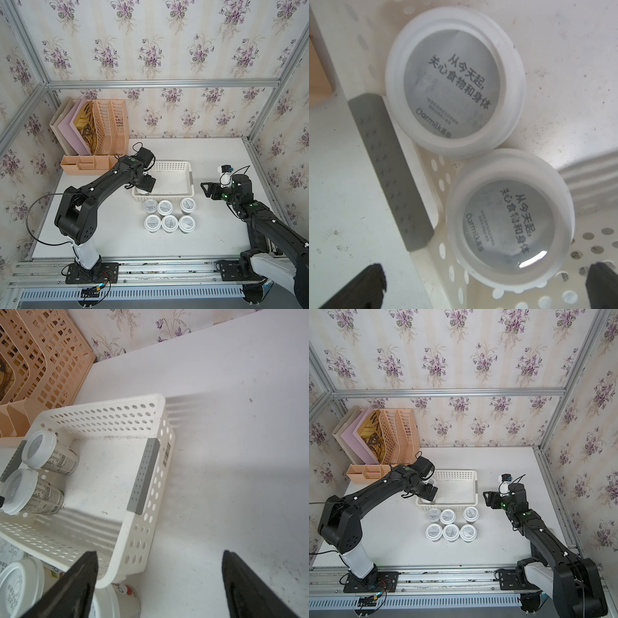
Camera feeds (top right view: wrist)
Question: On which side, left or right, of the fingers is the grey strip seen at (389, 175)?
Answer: left

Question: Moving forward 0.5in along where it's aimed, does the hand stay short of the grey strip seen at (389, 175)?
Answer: Yes.

